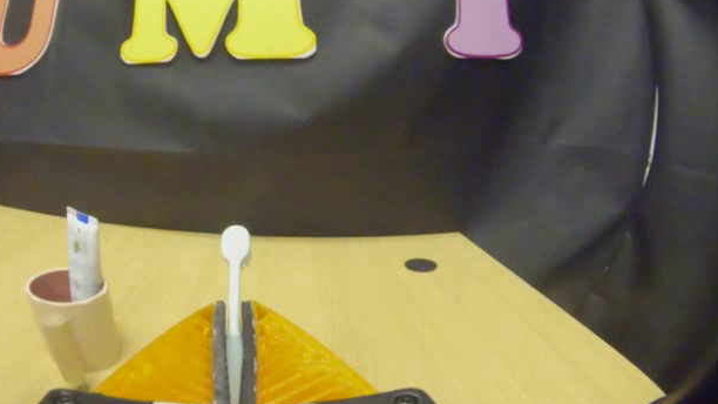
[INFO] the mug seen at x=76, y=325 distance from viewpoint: 216 millimetres
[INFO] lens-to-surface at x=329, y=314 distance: 444 millimetres
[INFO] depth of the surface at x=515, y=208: 713 millimetres
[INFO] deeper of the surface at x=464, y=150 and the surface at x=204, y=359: the surface at x=464, y=150
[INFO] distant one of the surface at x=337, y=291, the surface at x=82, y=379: the surface at x=337, y=291
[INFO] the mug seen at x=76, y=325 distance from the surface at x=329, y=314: 289 millimetres
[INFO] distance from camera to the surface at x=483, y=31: 546 millimetres
